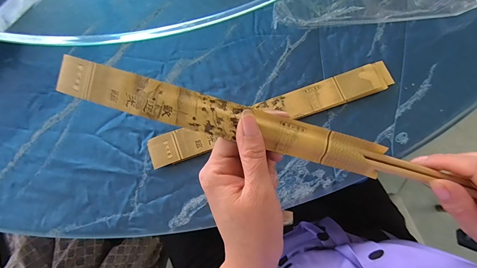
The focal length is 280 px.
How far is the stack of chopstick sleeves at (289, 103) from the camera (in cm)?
31.6
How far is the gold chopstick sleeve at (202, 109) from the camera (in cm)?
21.9
